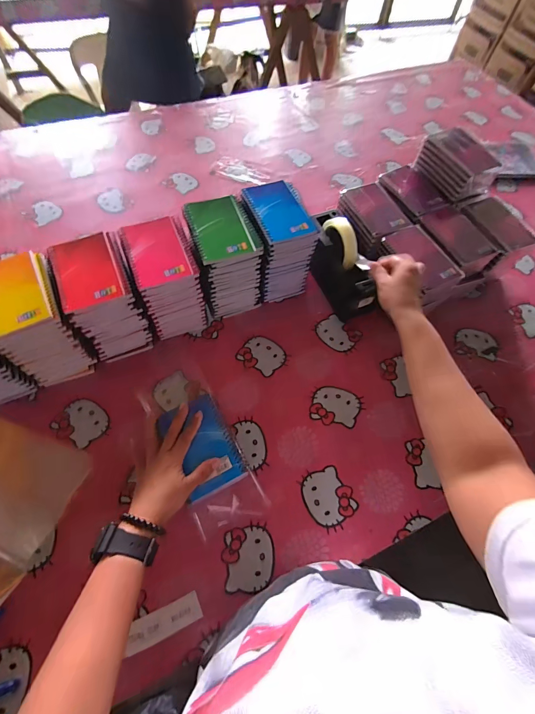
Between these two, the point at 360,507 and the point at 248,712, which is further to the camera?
the point at 360,507

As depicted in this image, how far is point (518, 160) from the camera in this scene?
87.1 centimetres

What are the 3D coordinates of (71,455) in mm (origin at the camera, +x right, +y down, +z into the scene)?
(-303, 153, 479)

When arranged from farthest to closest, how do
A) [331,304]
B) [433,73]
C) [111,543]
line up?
[433,73]
[331,304]
[111,543]

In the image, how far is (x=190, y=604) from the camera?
0.41 meters

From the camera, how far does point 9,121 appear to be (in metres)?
1.82

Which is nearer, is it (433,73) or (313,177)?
(313,177)

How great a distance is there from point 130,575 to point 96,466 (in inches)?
8.01

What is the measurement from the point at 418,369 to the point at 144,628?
48.3 cm

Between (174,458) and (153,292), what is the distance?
24.2 centimetres

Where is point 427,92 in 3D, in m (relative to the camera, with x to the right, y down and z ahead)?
(0.541, -0.896, 1.050)

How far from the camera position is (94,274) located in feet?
1.46

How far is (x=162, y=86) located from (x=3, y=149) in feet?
3.81

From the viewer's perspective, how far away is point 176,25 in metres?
1.41

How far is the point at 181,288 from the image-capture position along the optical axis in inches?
18.67

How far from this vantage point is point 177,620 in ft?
1.32

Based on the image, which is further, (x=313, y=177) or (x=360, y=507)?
(x=313, y=177)

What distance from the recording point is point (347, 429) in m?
0.52

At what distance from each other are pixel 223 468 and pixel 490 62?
2.62 meters

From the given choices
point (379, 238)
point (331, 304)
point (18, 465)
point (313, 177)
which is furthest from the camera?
point (313, 177)

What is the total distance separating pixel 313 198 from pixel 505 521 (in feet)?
2.45

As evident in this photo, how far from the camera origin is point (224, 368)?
1.840ft

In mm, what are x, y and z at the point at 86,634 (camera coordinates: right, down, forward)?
(-165, 252, 281)
